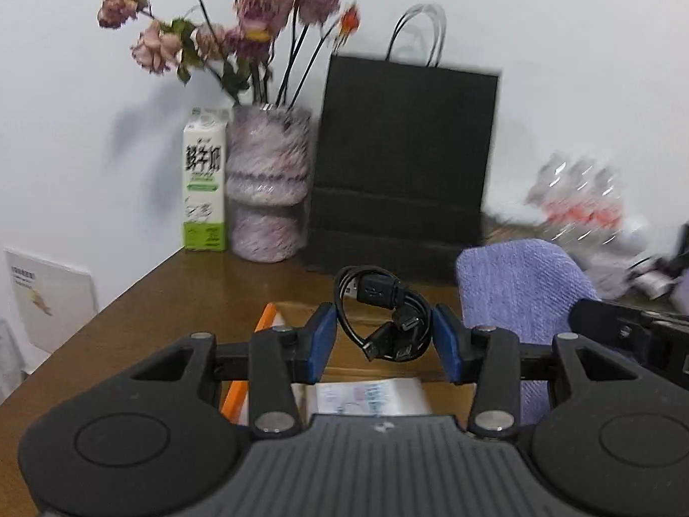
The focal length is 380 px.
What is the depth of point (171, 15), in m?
0.556
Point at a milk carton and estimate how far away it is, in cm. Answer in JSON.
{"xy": [203, 184], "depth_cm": 54.6}
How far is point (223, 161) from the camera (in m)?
0.545
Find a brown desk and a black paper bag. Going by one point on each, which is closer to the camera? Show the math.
Brown desk: pixel (188, 296), depth ≈ 42.4 cm
Black paper bag: pixel (403, 169), depth ≈ 53.2 cm
Depths: 42.4 < 53.2
Answer: brown desk
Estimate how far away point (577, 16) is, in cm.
56.4
